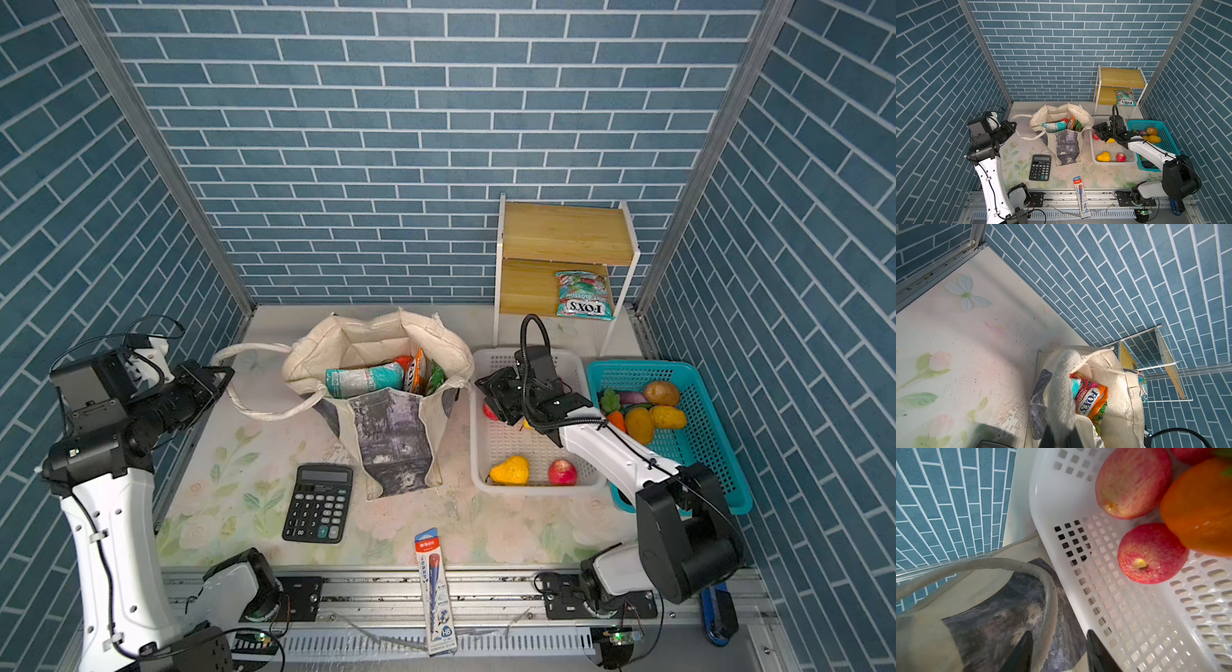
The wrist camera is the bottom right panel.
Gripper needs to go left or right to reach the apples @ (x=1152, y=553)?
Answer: Right.
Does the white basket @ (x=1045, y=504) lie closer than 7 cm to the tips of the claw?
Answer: No.
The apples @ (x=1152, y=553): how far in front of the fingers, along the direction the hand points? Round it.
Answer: 4 cm.
